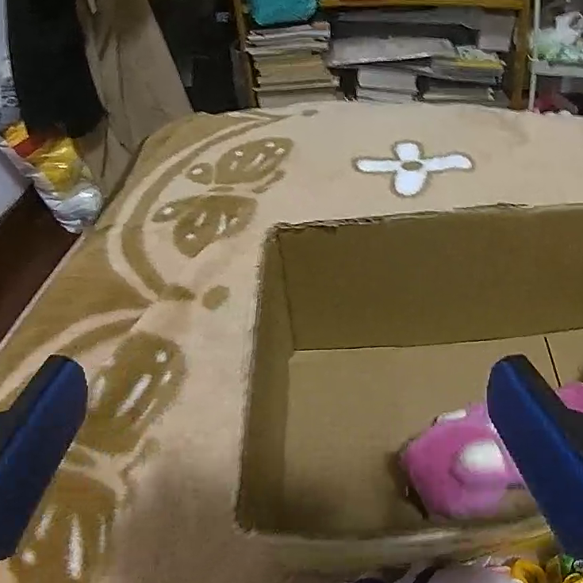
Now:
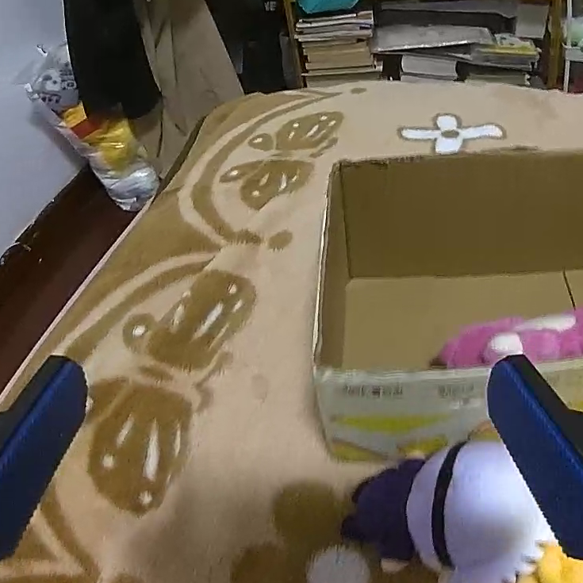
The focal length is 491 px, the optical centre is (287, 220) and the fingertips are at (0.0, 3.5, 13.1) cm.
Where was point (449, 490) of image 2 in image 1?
out of view
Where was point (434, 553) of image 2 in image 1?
out of view
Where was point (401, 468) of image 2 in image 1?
out of view
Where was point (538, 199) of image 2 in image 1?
[519, 261]
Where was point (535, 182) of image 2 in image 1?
[515, 240]
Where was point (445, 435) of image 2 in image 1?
[408, 563]
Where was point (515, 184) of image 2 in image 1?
[492, 243]
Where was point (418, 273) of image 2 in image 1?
[374, 343]
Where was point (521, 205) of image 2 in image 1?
[499, 268]
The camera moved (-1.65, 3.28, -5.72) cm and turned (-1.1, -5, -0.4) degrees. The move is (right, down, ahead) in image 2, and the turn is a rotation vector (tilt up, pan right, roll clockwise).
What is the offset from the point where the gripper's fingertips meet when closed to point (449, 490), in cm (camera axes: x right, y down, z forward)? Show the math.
In image 1: out of view, so can't triangulate
Depth by eye ≈ 18.2 cm
Right of the camera ≈ 7.0 cm
Down from the camera ≈ 11.7 cm
From the fingertips = (right, down, depth) - fingertips = (7.0, 11.7, 18.2) - (0.0, 3.5, 13.1) = (7.0, 8.2, 5.1) cm
Between the fingers? no
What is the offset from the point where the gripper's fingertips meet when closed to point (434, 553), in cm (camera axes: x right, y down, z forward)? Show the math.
In image 1: out of view, so can't triangulate
Depth by eye ≈ 17.3 cm
Right of the camera ≈ 6.5 cm
Down from the camera ≈ 14.7 cm
From the fingertips = (right, down, depth) - fingertips = (6.5, 14.7, 17.3) - (0.0, 3.5, 13.1) = (6.5, 11.2, 4.2) cm
Between the fingers? no
